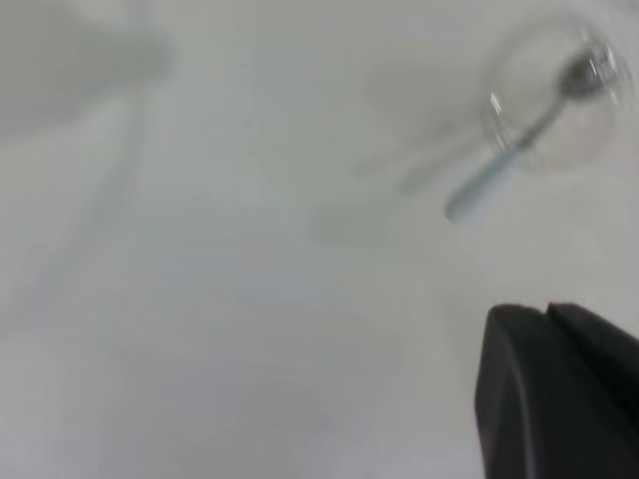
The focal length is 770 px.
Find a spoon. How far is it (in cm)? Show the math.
Location: (590, 73)
Opposite edges: (446, 208), (609, 56)
Span in pixels = √((609 - 446)² + (208 - 56)²) = 223 px
Actual span ≈ 13.1 cm
Depth = focal length · actual span / span in pixels = 770 · 13.1 / 223 = 45.2 cm
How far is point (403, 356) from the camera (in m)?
0.46
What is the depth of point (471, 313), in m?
0.47
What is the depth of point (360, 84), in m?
0.42
